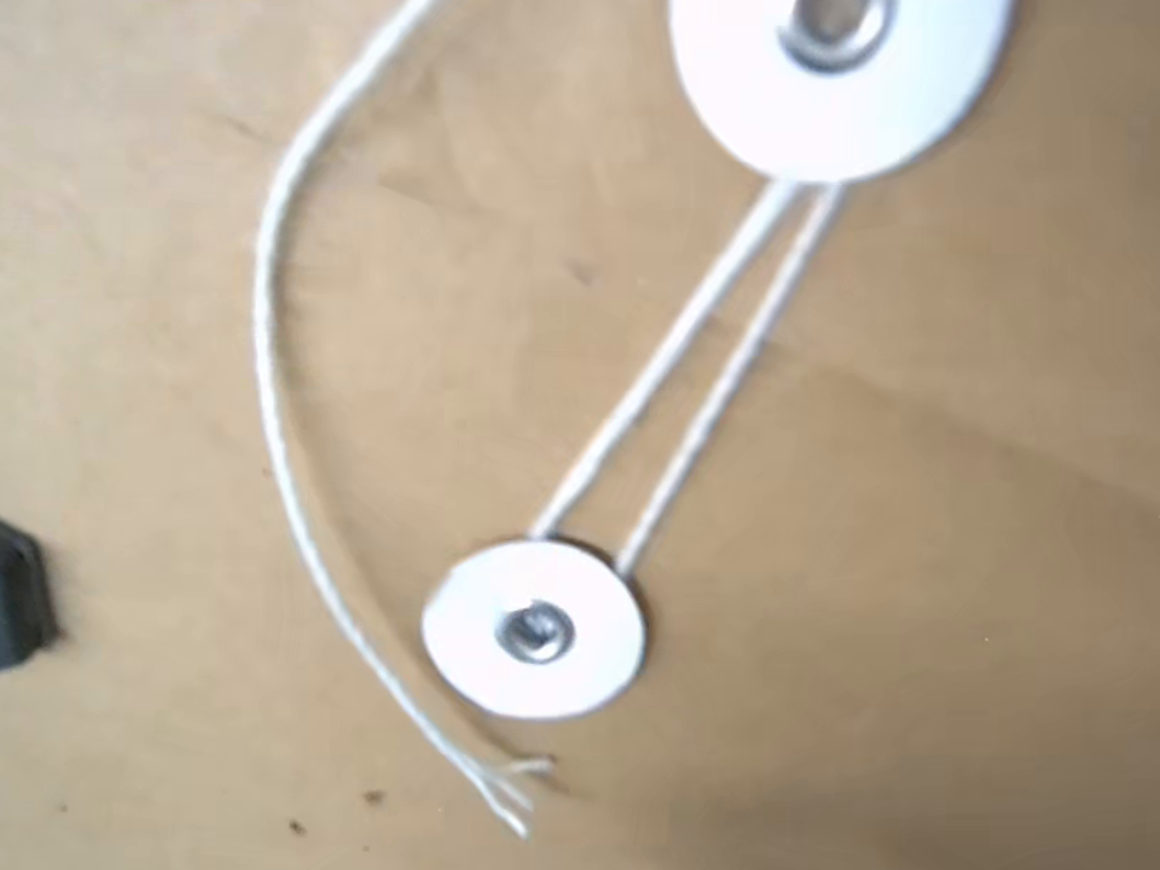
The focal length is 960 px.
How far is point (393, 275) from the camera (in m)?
0.08
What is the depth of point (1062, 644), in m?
0.10
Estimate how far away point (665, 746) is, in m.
0.11
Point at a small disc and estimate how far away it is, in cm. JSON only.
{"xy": [534, 618], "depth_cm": 10.1}
